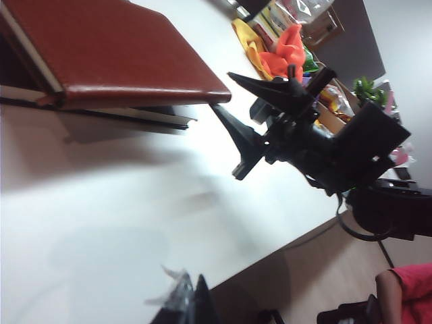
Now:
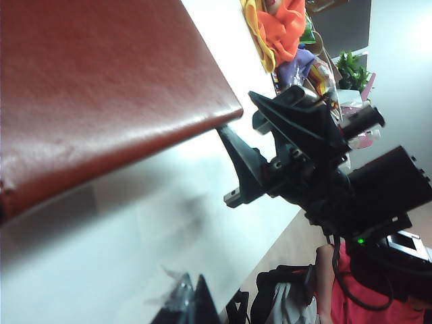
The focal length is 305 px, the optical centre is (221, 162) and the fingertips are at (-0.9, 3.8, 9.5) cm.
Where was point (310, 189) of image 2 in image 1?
[293, 141]
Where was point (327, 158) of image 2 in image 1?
[295, 108]
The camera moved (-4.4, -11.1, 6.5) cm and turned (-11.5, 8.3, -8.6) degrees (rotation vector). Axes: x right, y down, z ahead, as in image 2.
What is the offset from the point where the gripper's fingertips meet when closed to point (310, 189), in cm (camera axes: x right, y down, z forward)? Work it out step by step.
Match in image 1: (293, 141)
Lens distortion: small
With the camera's turn undone = (293, 141) rotated by (11.5, -8.3, 8.6) degrees = (256, 87)
Parallax in y = 87 − 189 = -102 px
Pixels from centre = 87 − 162 = -75 px
Depth = (focal length × move down − pixels from centre × move ahead) ÷ parallax = (305 × (-11.1) − (-75) × 6.5) ÷ (-102) = (-3385.5 − (-487.5)) ÷ (-102) = -2898 ÷ (-102) = 28.4 cm
Right of the camera = (x − centre x) × depth ÷ focal length = (310 − 221) × 28.4 ÷ 305 = 8.3 cm
Down from the camera = (y − centre y) × depth ÷ focal length = (189 − 162) × 28.4 ÷ 305 = 2.5 cm
Offset = (right, down, depth) − fingertips = (8.3, 2.5, 28.4) − (-0.9, 3.8, 9.5) = (9.2, -1.3, 18.9) cm
Between the fingers? no
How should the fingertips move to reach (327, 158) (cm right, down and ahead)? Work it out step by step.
Match in image 1: (295, 108)
Lens distortion: small
With the camera's turn undone = (295, 108) rotated by (11.5, -8.3, 8.6) degrees = (264, 53)
Parallax in y = 53 − 158 = -105 px
Pixels from centre = 53 − 162 = -109 px
Depth = (focal length × move down − pixels from centre × move ahead) ÷ parallax = (305 × (-11.1) − (-109) × 6.5) ÷ (-105) = (-3385.5 − (-708.5)) ÷ (-105) = -2677 ÷ (-105) = 25.5 cm
Right of the camera ≈ 8.7 cm
Down from the camera ≈ -0.4 cm
Offset = (right, down, depth) − fingertips = (8.7, -0.4, 25.5) − (-0.9, 3.8, 9.5) = (9.6, -4.2, 16.0) cm
Between the fingers? no
